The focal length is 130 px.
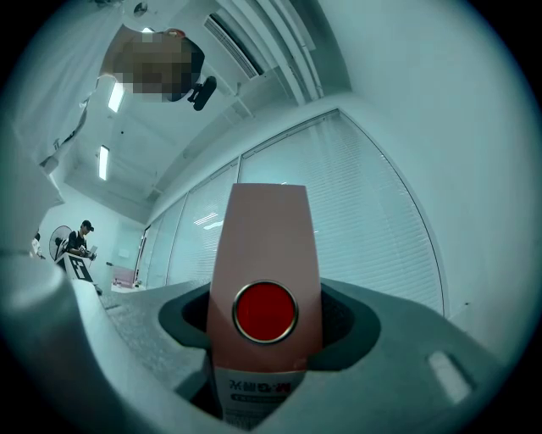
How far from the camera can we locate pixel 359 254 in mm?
451

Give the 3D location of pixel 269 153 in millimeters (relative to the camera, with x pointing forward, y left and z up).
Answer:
(1087, -14, 550)

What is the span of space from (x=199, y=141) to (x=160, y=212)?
1538mm

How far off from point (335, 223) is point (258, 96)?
6.881ft

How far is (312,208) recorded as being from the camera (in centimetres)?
65.7

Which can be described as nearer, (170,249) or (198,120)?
(170,249)

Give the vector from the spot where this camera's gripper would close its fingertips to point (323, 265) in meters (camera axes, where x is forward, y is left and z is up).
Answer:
(0.408, -0.250, -0.176)

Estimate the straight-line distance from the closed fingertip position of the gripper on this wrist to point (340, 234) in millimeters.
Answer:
540

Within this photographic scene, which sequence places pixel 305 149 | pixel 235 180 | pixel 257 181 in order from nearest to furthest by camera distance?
pixel 305 149 < pixel 257 181 < pixel 235 180

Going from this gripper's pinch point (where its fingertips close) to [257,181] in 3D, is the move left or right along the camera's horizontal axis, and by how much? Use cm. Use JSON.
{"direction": "left", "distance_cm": 7.5}

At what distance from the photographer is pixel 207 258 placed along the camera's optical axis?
90.6 centimetres

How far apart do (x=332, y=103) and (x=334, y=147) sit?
626 millimetres

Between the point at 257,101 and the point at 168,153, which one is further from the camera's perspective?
the point at 168,153

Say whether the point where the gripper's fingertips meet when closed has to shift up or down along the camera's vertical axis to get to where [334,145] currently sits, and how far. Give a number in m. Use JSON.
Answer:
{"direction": "up", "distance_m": 0.515}

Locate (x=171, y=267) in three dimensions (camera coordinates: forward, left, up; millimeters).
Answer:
(1120, 1039, -577)

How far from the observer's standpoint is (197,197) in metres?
1.433

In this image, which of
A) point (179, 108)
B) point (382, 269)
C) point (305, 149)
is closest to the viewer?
point (382, 269)

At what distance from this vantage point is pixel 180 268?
1028 mm

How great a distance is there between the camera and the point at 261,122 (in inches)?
54.70

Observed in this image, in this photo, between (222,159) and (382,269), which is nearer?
(382,269)

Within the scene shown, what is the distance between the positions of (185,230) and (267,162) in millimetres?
1106

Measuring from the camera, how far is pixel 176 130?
1627 mm

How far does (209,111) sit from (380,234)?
7.663ft

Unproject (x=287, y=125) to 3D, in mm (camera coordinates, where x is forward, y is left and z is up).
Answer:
(1079, -187, 857)

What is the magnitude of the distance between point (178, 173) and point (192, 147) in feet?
2.547

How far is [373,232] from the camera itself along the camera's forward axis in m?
0.452

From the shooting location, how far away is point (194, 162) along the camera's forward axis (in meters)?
2.091
